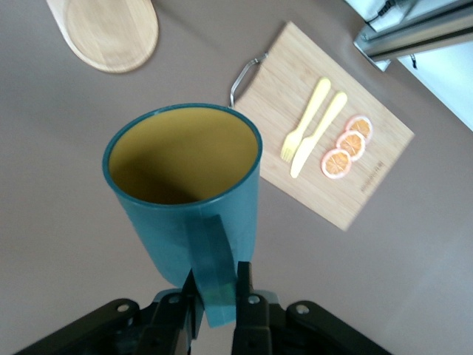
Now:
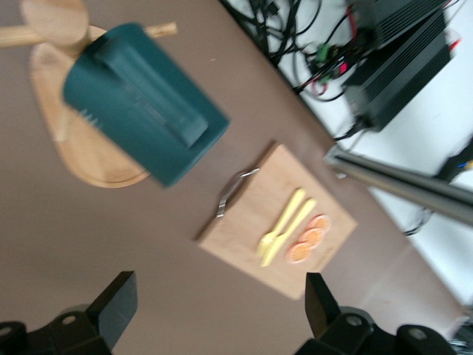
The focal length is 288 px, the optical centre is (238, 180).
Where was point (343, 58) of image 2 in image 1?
out of view
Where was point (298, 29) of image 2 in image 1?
out of view
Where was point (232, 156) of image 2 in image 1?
[237, 41]
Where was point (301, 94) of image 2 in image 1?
out of view
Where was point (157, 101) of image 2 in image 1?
out of view
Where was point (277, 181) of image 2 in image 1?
[294, 68]
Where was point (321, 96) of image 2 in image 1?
out of view
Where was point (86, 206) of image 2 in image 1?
[93, 94]
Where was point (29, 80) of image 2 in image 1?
out of view
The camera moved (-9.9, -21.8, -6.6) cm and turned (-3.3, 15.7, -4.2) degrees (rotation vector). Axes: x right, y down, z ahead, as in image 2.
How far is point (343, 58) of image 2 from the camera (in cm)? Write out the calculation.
Match in image 1: out of view, so can't triangulate
Depth: about 52.2 cm
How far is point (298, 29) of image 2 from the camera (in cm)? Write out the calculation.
Match in image 1: out of view, so can't triangulate
Depth: about 49.3 cm
